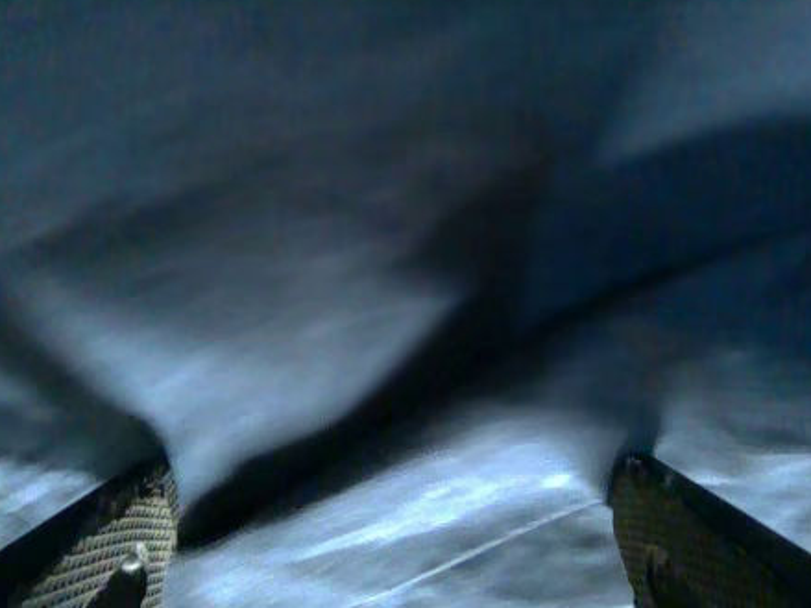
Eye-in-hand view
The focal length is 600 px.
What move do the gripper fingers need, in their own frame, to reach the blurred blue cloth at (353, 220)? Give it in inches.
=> left: 0.2 / up: 1.8 / back: 0.1
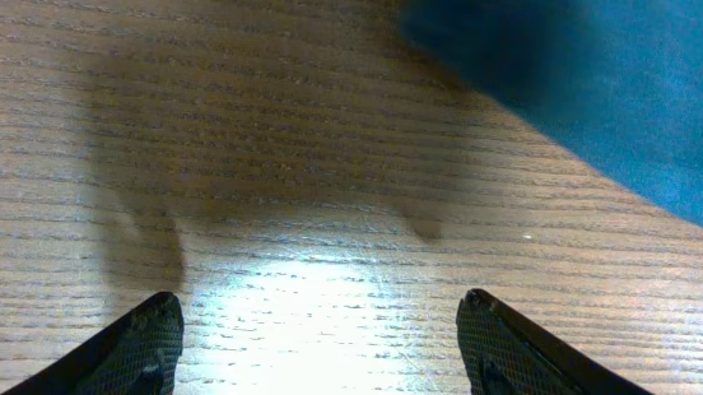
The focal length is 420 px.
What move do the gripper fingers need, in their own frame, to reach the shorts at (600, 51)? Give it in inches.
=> right: 2.9 / up: 2.1 / forward: 1.5
